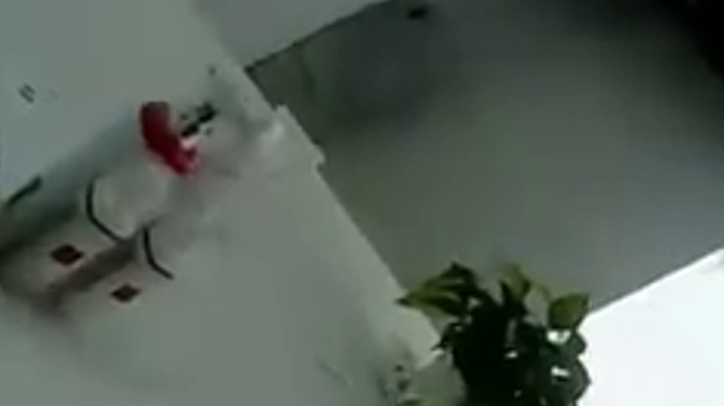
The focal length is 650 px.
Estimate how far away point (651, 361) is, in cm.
233.5
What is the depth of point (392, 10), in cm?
365.2
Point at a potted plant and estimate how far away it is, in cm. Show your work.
Location: (509, 336)
Opposite edges: (429, 366), (583, 360)
Size in pixels = √((583 − 429)² + (366 − 360)²) = 154 px
True size ≈ 26.4 cm
Depth = focal length × true size ÷ size in pixels = 650 × 26.4 ÷ 154 = 111.4 cm
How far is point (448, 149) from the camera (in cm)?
306.2
